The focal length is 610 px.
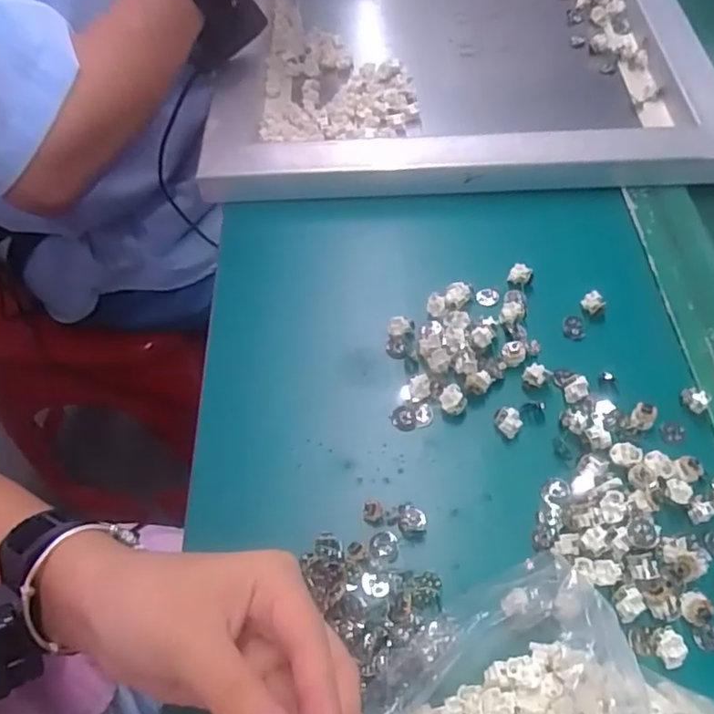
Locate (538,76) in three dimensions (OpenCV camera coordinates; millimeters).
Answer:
(166, -255, 570)

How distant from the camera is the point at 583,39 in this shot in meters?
0.59

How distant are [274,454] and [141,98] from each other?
0.959ft

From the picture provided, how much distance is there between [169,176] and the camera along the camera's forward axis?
0.64 meters

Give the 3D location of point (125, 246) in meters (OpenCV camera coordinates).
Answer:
(-0.232, -0.109, 0.642)

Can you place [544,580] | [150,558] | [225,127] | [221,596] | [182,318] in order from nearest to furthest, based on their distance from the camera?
[221,596]
[150,558]
[544,580]
[225,127]
[182,318]

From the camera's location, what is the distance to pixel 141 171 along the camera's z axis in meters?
0.62

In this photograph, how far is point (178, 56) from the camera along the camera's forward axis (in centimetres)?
48.1

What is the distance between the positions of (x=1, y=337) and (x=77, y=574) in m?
0.60

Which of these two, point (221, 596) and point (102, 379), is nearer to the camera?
point (221, 596)

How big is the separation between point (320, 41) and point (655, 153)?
1.052 feet

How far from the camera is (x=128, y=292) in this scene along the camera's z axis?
68.4 centimetres

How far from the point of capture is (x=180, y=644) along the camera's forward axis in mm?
214

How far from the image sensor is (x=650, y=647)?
0.926 ft

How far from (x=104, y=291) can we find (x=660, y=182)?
1.793 ft

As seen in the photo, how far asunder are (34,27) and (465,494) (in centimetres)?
40.0

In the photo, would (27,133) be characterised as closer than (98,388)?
Yes

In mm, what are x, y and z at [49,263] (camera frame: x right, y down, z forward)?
(-308, -93, 646)

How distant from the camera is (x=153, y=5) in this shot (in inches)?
18.03

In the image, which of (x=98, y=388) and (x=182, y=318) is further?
(x=98, y=388)

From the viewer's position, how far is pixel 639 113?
1.747ft

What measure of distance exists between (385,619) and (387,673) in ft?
0.08

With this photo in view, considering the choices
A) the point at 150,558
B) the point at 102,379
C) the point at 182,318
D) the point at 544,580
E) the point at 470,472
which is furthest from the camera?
the point at 102,379
